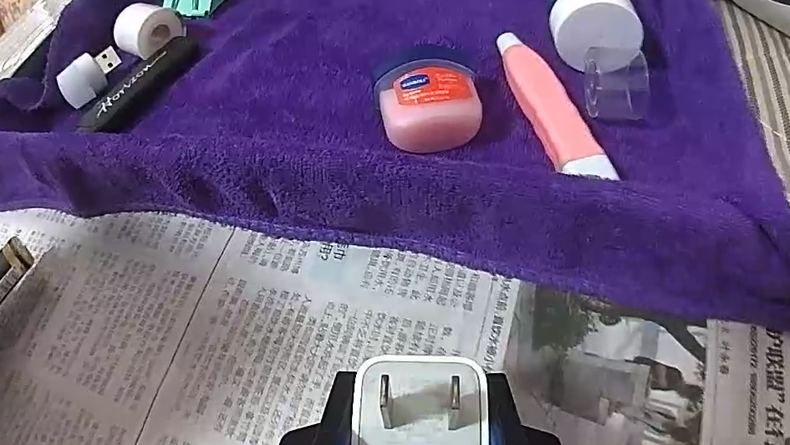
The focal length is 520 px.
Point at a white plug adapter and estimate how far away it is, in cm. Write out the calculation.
Pixel: (421, 411)
Opposite edges: (352, 423), (488, 426)
Size in the image = √((488 − 352)² + (426 − 423)²) = 136 px
Physical size ≈ 2.8 cm
Distance = focal length × physical size ÷ size in the image = 520 × 2.8 ÷ 136 = 10.7 cm
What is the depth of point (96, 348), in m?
0.152
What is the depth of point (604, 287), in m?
0.141
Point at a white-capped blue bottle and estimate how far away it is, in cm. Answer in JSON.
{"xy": [593, 17], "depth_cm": 17.1}
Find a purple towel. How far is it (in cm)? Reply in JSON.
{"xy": [668, 252], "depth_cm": 12.5}
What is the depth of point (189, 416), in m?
0.137
